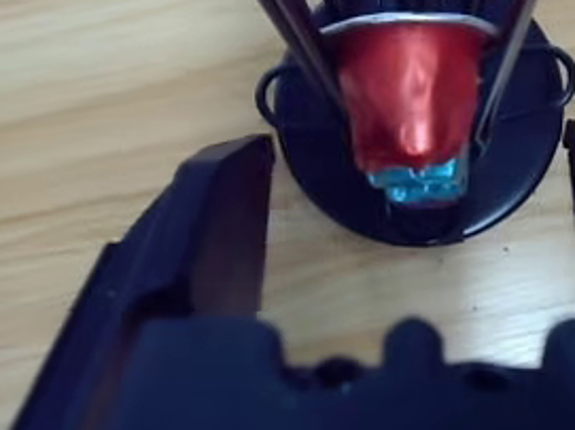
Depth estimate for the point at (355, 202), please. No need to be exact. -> 24 centimeters
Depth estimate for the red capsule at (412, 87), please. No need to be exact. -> 11 centimeters
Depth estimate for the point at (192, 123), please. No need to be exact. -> 26 centimeters
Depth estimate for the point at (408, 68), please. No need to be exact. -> 11 centimeters
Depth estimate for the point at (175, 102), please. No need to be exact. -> 26 centimeters
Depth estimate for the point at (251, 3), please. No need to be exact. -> 26 centimeters
